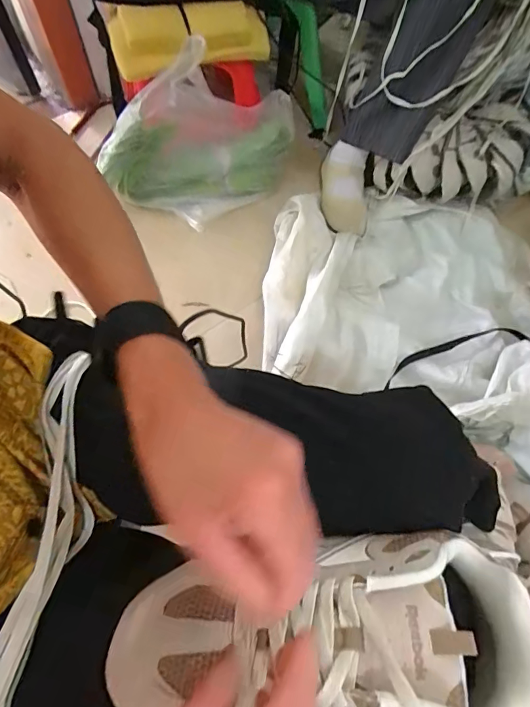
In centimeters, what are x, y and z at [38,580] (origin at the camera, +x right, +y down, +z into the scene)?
(-14.8, 14.8, 29.5)

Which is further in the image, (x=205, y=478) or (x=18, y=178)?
(x=18, y=178)

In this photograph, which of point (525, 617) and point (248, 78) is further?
point (248, 78)

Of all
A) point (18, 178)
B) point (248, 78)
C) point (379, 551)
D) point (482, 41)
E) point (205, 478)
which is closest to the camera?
point (205, 478)

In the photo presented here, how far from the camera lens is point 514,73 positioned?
79.0cm

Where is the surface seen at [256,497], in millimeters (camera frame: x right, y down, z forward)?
(-4, 62, 190)

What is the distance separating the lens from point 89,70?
1012mm

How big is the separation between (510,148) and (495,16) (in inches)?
9.18

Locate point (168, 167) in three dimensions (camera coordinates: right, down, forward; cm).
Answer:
(-19.9, -38.7, 87.9)

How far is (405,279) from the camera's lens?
824 mm

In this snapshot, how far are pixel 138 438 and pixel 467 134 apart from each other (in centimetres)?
91.6

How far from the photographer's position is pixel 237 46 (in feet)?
2.662

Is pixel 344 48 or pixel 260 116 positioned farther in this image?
pixel 344 48

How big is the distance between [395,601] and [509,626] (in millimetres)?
71

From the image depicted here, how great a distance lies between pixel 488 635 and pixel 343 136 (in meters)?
0.974

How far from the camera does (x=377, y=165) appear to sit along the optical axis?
862 mm

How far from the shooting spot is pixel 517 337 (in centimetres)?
74.0

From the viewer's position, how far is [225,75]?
879 mm

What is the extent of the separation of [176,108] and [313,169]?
32.1 cm

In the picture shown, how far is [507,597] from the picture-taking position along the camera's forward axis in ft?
0.893

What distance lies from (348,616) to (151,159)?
2.832 feet

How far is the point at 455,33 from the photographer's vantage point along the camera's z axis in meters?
0.673

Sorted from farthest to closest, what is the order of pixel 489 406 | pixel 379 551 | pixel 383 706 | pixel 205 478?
pixel 489 406
pixel 379 551
pixel 383 706
pixel 205 478
